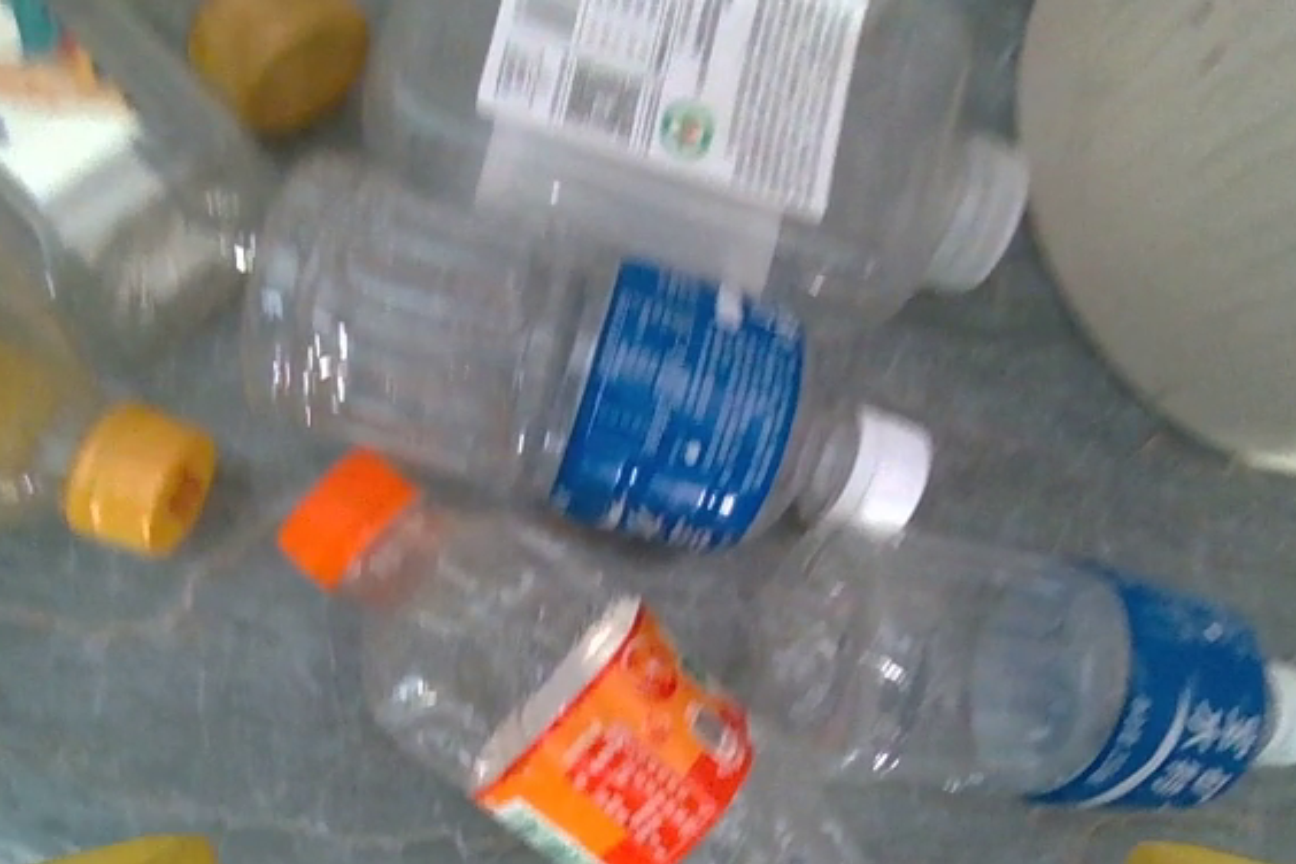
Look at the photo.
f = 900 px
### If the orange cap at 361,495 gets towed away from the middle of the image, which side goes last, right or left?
Right.

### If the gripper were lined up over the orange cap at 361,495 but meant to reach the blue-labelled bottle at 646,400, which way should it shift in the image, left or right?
Right.

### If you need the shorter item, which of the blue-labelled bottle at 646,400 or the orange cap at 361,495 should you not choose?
The blue-labelled bottle.

